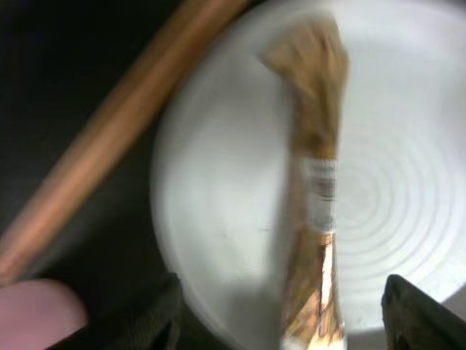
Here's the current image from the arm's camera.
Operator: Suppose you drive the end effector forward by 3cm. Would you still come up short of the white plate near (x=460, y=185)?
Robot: Yes
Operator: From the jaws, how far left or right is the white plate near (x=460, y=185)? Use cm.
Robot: 8.6 right
